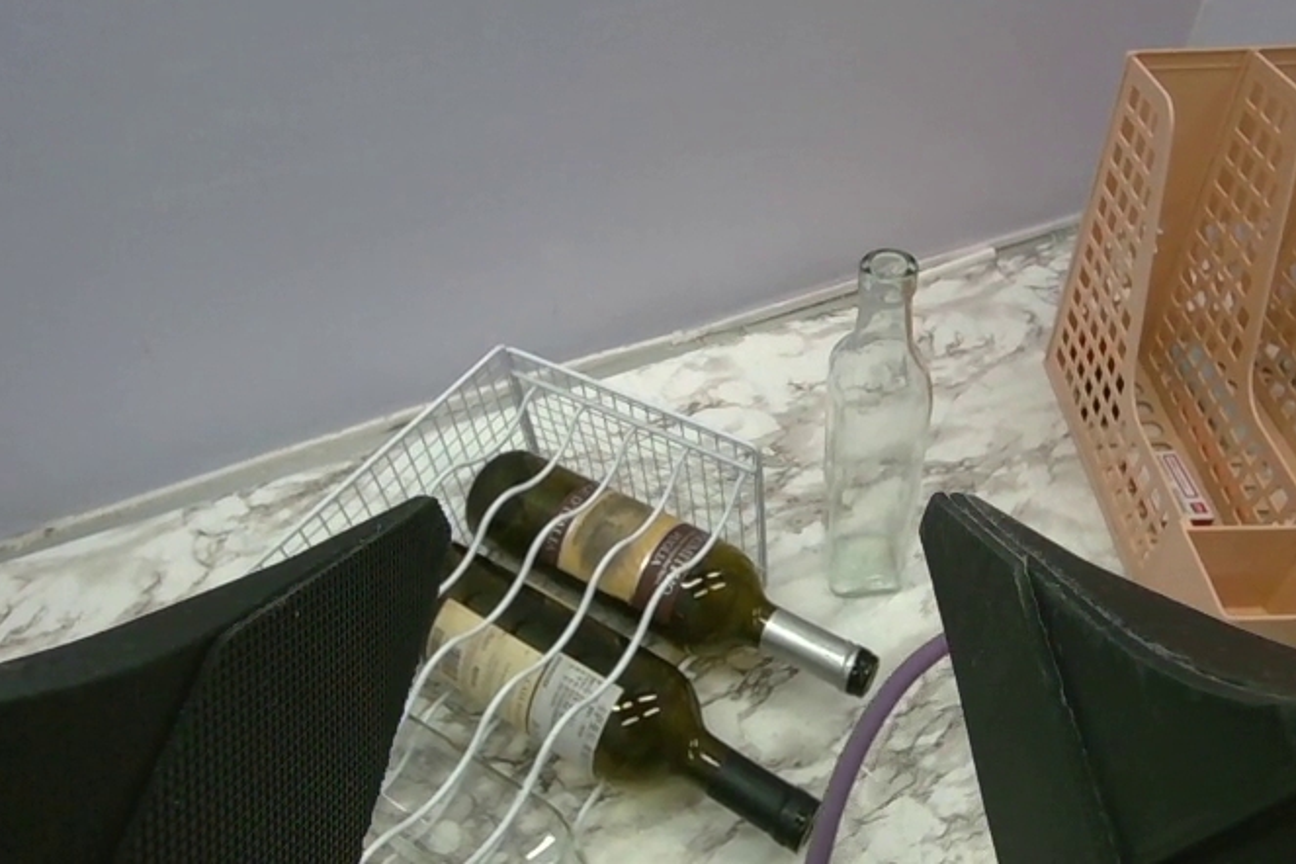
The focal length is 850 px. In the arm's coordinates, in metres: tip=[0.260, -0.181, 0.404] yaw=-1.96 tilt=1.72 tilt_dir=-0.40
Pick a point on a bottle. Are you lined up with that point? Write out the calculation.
Bottle: at (716, 614)
Going straight down, the gripper lands: below the image
Error right in the image ≈ -0.007 m
Error up in the image ≈ 0.202 m
Image right, in the arm's axes = (cos(yaw), sin(yaw)) = (cos(-1.96), sin(-1.96)) = (-0.379, -0.925)
Image up, in the arm's axes = (-sin(yaw), cos(yaw)) = (0.925, -0.379)
Move = error right · image right + error up · image up = -0.007 · (-0.379, -0.925) + 0.202 · (0.925, -0.379) = (0.190, -0.070) m
New position = tip + move = (0.260, -0.181) + (0.190, -0.070) = (0.450, -0.251) m
Length of the move = √(0.190² + (-0.070)²) = 0.202 m
Lined up (within 0.02 m)? 0.202 ≥ 0.02, so no
